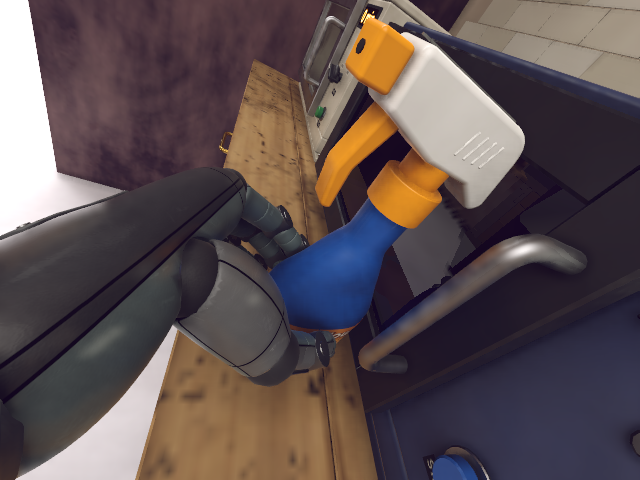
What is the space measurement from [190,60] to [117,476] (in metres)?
1.41

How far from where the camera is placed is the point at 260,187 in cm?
41.7

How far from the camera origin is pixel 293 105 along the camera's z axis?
0.79 metres

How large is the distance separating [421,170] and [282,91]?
857 mm

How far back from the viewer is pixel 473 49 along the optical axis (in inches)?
9.17

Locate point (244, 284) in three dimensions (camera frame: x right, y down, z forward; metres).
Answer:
(-0.025, 0.015, 0.089)

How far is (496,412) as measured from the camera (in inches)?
5.81

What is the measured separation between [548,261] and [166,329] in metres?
0.14

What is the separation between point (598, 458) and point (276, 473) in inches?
7.12

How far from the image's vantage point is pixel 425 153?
10.7 cm

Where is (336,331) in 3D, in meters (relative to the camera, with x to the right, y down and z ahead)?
(0.012, 0.064, 0.185)

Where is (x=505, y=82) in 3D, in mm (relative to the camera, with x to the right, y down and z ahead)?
(121, -103, 173)

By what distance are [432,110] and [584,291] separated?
0.10 m

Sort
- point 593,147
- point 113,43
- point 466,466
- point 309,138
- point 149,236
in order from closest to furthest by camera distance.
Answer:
point 149,236 < point 593,147 < point 466,466 < point 309,138 < point 113,43

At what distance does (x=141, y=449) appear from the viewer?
0.79 m

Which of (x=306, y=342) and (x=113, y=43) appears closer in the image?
(x=306, y=342)

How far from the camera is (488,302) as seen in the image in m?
0.15

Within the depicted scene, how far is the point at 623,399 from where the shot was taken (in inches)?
4.27

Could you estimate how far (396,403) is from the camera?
0.20 m

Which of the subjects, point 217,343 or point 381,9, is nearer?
point 217,343

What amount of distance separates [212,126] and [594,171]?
137.5 centimetres

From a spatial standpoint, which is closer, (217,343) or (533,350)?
(217,343)

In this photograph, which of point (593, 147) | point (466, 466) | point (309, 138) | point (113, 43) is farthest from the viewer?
point (113, 43)
